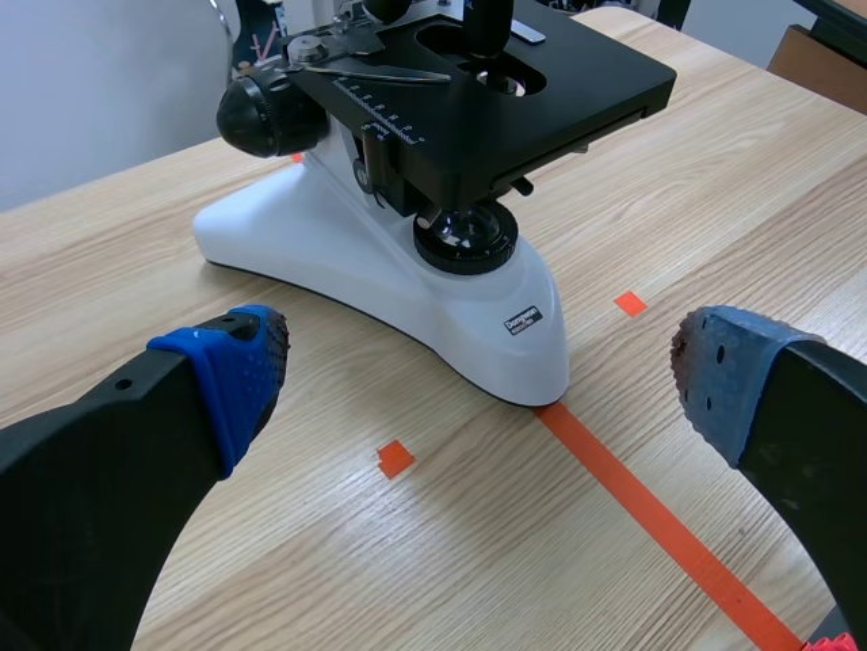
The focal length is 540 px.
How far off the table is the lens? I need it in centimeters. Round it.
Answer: ~30 centimetres
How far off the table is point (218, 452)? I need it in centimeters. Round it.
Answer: ~21 centimetres
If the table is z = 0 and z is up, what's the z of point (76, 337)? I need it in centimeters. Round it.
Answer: ~0 centimetres
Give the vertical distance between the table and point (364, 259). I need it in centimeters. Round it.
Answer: ~6 centimetres
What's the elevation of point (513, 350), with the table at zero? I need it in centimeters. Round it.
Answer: ~5 centimetres
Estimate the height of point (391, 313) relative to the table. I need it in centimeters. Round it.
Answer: ~3 centimetres
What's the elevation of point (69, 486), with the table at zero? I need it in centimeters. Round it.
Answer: ~24 centimetres
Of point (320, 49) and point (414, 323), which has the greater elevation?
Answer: point (320, 49)
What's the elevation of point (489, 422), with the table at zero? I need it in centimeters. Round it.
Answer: ~0 centimetres
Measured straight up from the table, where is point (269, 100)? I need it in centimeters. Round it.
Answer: ~16 centimetres
